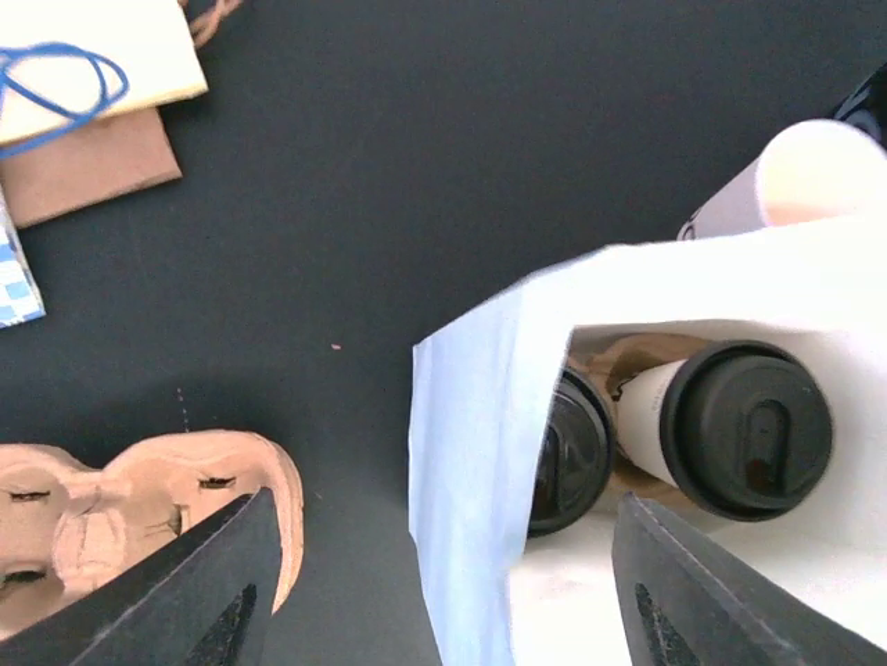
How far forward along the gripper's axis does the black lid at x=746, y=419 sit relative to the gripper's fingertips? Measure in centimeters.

Roughly 14 centimeters.

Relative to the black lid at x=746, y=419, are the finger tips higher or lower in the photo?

Lower.

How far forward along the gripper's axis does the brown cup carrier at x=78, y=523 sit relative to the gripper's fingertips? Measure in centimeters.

Roughly 13 centimeters.

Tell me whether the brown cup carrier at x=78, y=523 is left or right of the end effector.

Left.

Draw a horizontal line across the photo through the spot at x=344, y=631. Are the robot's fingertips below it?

No.

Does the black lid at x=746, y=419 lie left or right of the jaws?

Right.

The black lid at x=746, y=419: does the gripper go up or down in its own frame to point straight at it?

Down.

